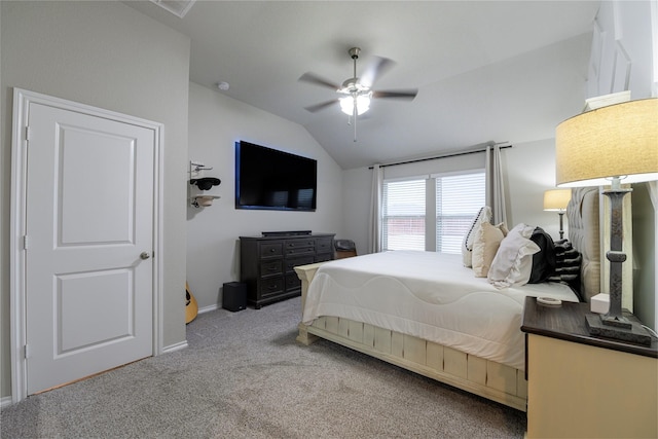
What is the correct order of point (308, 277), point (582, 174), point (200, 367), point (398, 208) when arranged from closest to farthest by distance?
point (582, 174) < point (200, 367) < point (308, 277) < point (398, 208)

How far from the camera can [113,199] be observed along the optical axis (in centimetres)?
214

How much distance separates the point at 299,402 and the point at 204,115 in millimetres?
3456

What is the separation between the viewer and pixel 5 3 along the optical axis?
5.61ft

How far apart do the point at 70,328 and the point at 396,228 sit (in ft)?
15.3

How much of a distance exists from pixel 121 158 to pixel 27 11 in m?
1.00

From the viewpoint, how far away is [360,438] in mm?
1438

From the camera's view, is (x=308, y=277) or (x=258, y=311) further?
(x=258, y=311)

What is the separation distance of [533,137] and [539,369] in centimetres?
380

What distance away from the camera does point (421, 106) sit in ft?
13.0

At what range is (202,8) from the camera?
7.39 feet

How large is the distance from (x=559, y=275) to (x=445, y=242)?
2884 millimetres

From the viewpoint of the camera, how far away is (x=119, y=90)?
7.13 ft

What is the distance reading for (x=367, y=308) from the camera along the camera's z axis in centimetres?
216

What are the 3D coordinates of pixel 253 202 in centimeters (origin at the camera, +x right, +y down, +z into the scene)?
(-114, -26, 413)

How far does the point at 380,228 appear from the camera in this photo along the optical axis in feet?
17.8

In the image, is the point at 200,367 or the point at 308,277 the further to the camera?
the point at 308,277

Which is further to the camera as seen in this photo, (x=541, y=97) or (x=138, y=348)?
(x=541, y=97)

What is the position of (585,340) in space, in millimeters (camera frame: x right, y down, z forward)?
(981, 464, 1051)

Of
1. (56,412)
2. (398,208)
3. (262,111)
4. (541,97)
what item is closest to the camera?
(56,412)

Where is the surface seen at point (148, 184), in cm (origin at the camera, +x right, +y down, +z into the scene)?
(-152, -29, 231)

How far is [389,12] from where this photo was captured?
2287 mm

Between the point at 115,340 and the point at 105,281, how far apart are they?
478 mm
